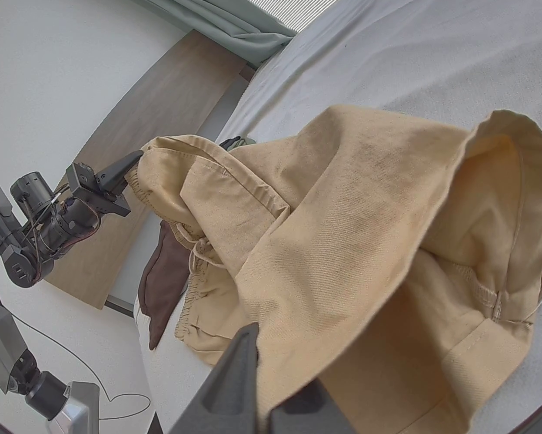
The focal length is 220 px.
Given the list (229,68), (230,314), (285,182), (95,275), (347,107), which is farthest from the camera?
(229,68)

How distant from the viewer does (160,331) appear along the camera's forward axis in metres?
0.406

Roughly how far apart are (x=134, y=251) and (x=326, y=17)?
1232mm

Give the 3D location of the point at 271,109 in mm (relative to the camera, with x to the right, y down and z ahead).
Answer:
(2, -279, 550)

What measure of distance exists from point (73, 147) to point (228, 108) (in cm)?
79.1

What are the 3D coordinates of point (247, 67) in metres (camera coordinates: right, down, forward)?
(-0.137, -0.911, 1.210)

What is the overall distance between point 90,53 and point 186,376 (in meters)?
1.419

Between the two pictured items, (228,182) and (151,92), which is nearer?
(228,182)

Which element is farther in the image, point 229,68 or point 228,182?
point 229,68

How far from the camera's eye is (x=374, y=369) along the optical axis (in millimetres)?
111

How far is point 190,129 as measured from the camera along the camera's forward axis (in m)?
0.988

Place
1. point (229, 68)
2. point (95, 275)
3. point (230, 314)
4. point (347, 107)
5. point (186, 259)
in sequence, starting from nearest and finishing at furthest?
1. point (347, 107)
2. point (230, 314)
3. point (186, 259)
4. point (95, 275)
5. point (229, 68)

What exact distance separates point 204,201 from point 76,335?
0.832 m

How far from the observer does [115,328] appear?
2.300ft

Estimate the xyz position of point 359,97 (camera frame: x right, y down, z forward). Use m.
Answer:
(0.117, -0.154, 0.262)

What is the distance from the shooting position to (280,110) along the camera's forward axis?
494mm

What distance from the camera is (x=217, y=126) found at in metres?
1.086

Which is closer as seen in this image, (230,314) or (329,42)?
(230,314)

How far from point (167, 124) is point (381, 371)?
1114mm

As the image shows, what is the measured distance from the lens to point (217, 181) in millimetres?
241

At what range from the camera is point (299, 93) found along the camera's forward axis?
448 mm

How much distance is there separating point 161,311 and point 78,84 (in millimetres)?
1117

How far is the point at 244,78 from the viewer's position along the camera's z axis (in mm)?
1252
